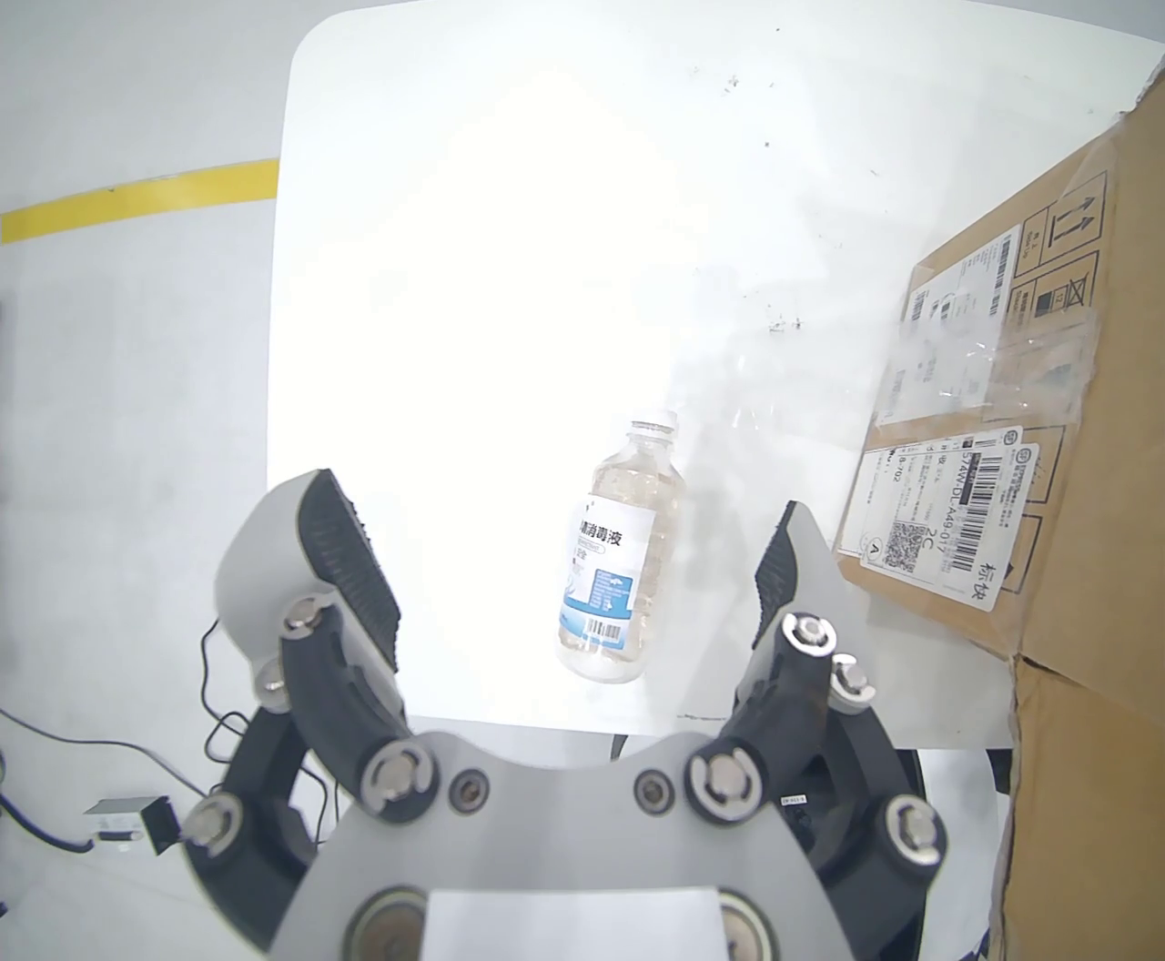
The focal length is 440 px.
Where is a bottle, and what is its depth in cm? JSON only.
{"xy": [624, 545], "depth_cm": 26.7}
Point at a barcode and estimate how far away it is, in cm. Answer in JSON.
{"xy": [968, 539], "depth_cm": 20.1}
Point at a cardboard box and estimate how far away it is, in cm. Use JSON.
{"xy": [1033, 325], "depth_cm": 17.5}
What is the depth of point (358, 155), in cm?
35.0
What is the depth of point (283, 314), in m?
0.359
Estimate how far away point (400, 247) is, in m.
0.349
